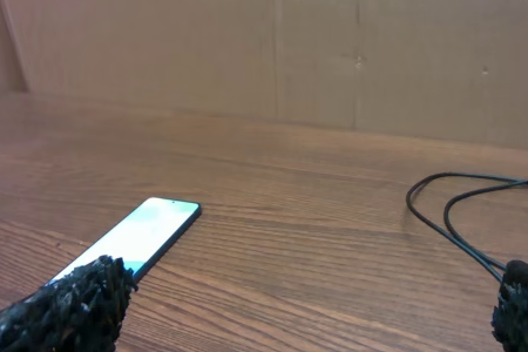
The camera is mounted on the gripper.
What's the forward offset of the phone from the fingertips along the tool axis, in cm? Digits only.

24.8

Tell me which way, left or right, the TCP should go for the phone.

left

